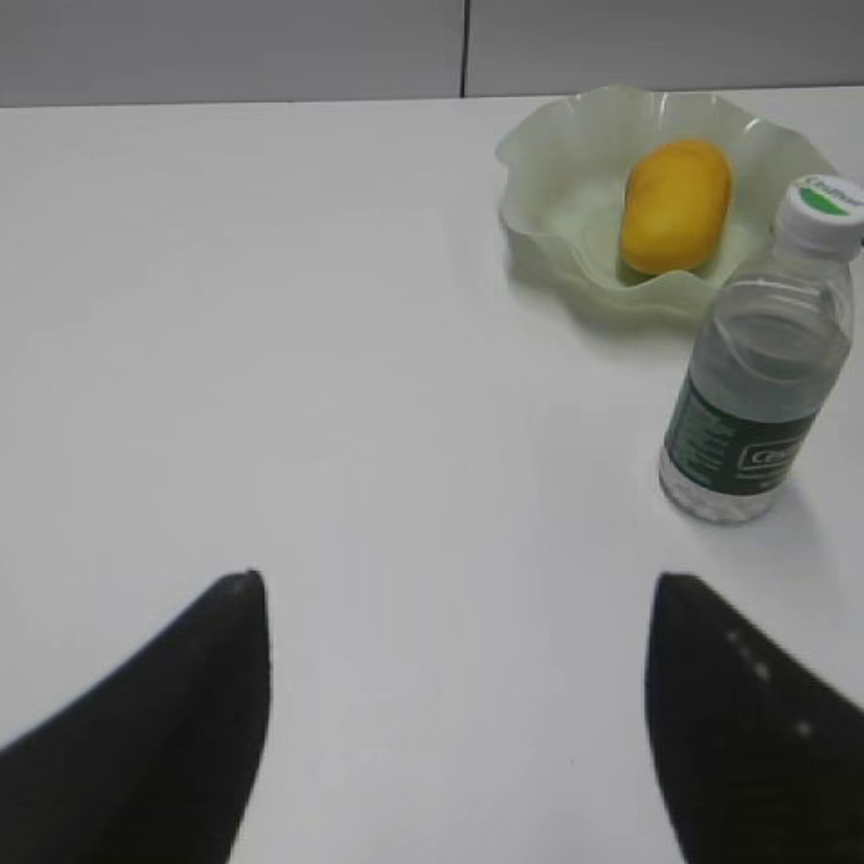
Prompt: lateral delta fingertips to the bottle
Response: right by 129 millimetres

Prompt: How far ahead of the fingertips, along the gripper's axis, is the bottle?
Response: 234 millimetres

